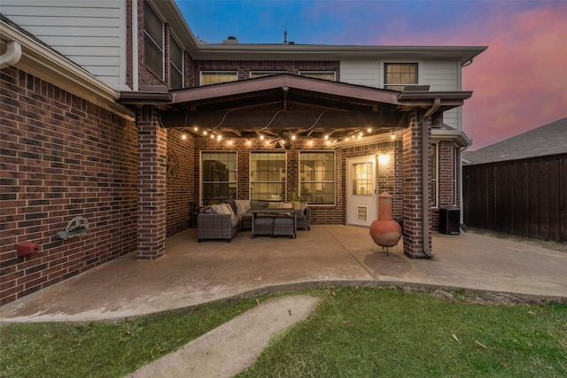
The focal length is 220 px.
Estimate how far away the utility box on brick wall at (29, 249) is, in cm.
237.7
